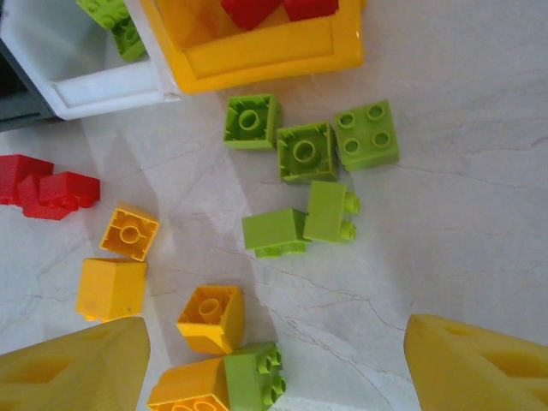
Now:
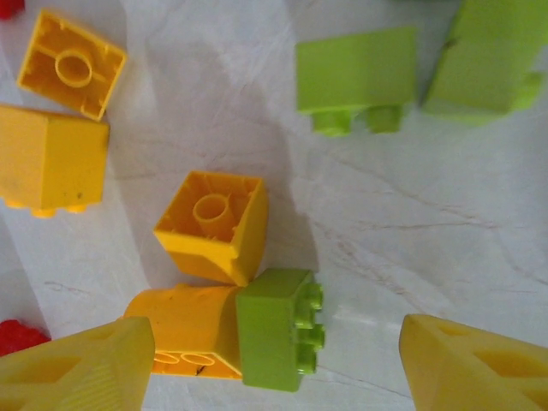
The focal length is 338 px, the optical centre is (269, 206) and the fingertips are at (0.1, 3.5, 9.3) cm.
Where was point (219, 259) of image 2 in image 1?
[214, 336]
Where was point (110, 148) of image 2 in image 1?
[147, 277]
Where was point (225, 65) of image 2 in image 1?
[214, 223]
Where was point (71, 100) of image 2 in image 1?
[127, 251]
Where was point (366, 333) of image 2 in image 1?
[312, 380]
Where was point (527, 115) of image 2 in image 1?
[369, 236]
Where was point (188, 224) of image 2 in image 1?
[196, 317]
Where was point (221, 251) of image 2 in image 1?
[214, 330]
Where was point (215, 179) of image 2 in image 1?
[211, 289]
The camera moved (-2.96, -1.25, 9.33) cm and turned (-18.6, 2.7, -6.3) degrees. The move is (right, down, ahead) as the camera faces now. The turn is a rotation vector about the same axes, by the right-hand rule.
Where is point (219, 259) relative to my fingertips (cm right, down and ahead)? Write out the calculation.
In image 1: (214, 336)
Lens distortion: small
Corrected for the turn = (214, 336) rotated by (18.6, -2.7, 6.3) degrees = (194, 214)
Parallax in y = 214 - 259 = -45 px
Pixels from centre = 214 - 206 = 8 px
Depth = (focal length × move down - pixels from centre × move ahead) / parallax = (338 × (-1.25) - 8 × 9.33) / (-45) = (-422.5 - 74.64) / (-45) = -497.14 / (-45) = 11.0 cm
Right of the camera = (x - centre x) × depth / focal length = (219 - 269) × 11.0 / 338 = -1.6 cm
Down from the camera = (y - centre y) × depth / focal length = (259 - 206) × 11.0 / 338 = 1.7 cm
From the fingertips = (right, down, depth) - fingertips = (-1.6, 1.7, 11.0) - (0.1, 3.5, 9.3) = (-1.7, -1.8, 1.7) cm
Between the fingers? no
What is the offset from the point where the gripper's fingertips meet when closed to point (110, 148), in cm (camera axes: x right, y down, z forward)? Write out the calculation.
In image 1: (147, 277)
Lens distortion: small
Corrected for the turn = (147, 277) rotated by (18.6, -2.7, 6.3) degrees = (129, 152)
Parallax in x = 129 - 110 = 19 px
Pixels from centre = 129 - 269 = -140 px
Depth = (focal length × move right - pixels from centre × move ahead) / parallax = (338 × (-2.96) - (-140) × 9.33) / 19 = (-1000.48 - (-1306.2)) / 19 = 305.72 / 19 = 16.1 cm
Right of the camera = (x - centre x) × depth / focal length = (110 - 269) × 16.1 / 338 = -7.6 cm
Down from the camera = (y - centre y) × depth / focal length = (148 - 206) × 16.1 / 338 = -2.8 cm
From the fingertips = (right, down, depth) - fingertips = (-7.6, -2.8, 16.1) - (0.1, 3.5, 9.3) = (-7.7, -6.3, 6.8) cm
Between the fingers? no
